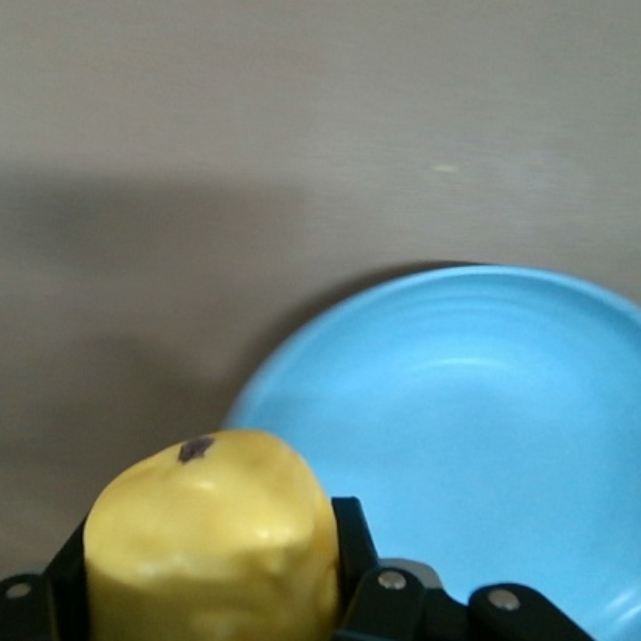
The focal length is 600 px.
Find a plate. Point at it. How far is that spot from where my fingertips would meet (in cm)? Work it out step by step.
Where the fingertips would meet: at (226, 525), depth ≈ 16.4 cm
Plate: at (522, 429), depth ≈ 23.6 cm
Forward = object depth - fingertip depth = 23.6 - 16.4 = 7.2 cm
Right of the fingertips ≈ 11.2 cm
Down from the fingertips ≈ -1.1 cm
Straight-line distance = √(forward² + right² + down²) = √(7.2² + 11.2² + (-1.1)²) = 13.4 cm
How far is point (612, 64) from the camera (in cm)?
21.8
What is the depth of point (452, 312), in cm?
22.5
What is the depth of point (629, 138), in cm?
22.2
